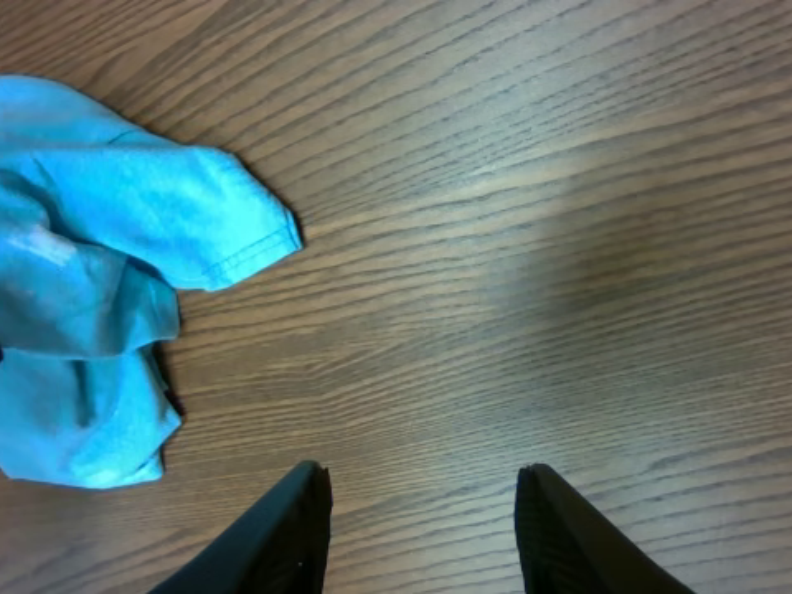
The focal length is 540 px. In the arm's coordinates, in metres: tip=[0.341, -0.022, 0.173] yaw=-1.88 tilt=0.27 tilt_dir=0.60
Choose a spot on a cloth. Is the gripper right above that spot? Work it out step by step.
Cloth: pixel (71, 215)
Going straight down, the gripper lands at: (500, 272)
Gap right in the image ≈ -0.218 m
Gap up in the image ≈ 0.026 m
Image right, in the arm's axes = (cos(yaw), sin(yaw)) = (cos(-1.88), sin(-1.88)) = (-0.304, -0.953)
Image up, in the arm's axes = (-sin(yaw), cos(yaw)) = (0.953, -0.304)
Move = gap right * image right + gap up * image up = -0.218 * (-0.304, -0.953) + 0.026 * (0.953, -0.304) = (0.091, 0.200) m
New position = tip + move = (0.341, -0.022) + (0.091, 0.200) = (0.432, 0.178) m
Length of the move = sqrt(0.091^2 + 0.200^2) = 0.220 m
Lined up (within 0.02 m)? 0.220 >= 0.02, so no
